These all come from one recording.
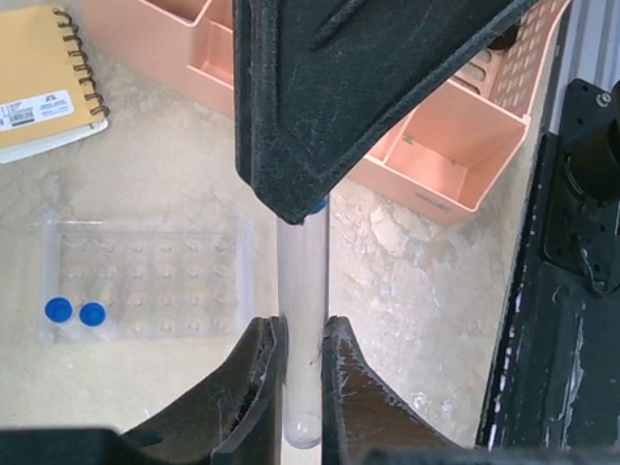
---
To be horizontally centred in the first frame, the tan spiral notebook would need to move right.
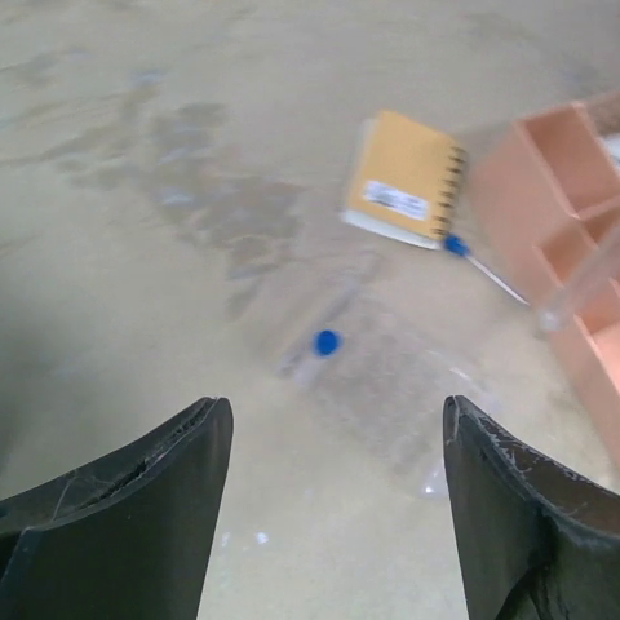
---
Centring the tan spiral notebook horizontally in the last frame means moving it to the left.
